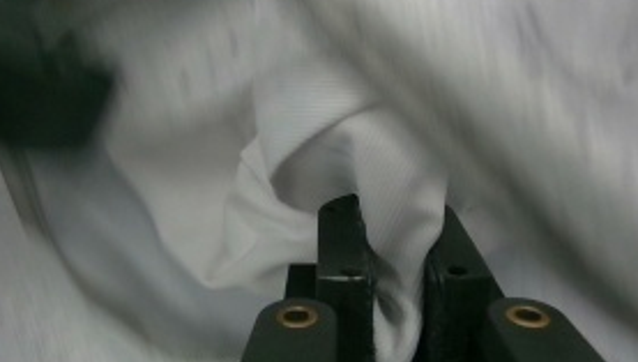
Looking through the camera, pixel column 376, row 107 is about 9.9 centimeters away.
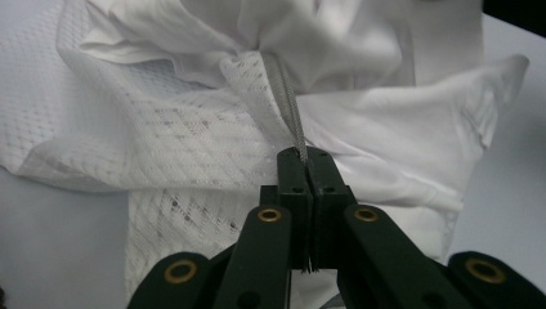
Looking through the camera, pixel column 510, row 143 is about 21.2 centimeters away.
